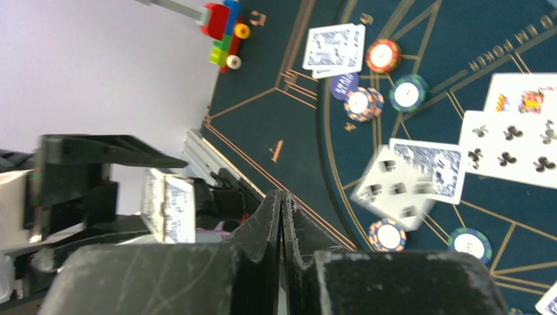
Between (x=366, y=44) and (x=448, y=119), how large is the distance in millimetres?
152

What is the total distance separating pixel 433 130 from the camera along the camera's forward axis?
1.077 ft

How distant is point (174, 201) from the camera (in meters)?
0.24

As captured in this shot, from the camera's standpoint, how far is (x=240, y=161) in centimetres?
60.7

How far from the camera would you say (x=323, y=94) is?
0.45 metres

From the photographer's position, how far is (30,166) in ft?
0.86

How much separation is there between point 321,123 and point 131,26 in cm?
44.2

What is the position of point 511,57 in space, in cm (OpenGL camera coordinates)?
(22.4, 10.2, -27.7)

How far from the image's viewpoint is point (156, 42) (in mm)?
614

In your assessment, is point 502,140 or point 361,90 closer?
point 502,140

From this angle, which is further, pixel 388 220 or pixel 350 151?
pixel 350 151

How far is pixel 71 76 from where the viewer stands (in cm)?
55.2

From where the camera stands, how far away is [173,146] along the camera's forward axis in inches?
30.13

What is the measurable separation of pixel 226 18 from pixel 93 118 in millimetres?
359

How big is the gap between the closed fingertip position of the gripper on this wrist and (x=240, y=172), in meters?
0.47

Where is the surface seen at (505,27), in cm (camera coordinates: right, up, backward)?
(22.1, 13.4, -28.0)

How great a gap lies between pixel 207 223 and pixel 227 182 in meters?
0.13

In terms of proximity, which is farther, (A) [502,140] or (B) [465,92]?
(B) [465,92]

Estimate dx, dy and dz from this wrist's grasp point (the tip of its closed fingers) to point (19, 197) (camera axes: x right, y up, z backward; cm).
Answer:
(-20.9, -0.2, -7.7)

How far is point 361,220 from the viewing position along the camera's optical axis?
1.293 ft

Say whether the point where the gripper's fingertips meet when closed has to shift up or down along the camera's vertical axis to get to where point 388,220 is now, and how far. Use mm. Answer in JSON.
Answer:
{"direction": "down", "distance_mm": 46}

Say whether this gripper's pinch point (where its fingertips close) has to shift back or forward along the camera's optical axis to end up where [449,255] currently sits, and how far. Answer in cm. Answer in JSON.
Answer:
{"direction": "back", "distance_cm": 11.5}

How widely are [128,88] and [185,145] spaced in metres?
0.21

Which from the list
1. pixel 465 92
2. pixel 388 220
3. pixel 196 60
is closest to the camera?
pixel 465 92

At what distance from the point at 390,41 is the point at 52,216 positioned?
400 millimetres

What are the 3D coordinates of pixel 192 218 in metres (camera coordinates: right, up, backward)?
(-0.071, -0.044, -0.221)

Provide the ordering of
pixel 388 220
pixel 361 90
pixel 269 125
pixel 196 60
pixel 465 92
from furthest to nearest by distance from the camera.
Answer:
1. pixel 196 60
2. pixel 269 125
3. pixel 361 90
4. pixel 388 220
5. pixel 465 92
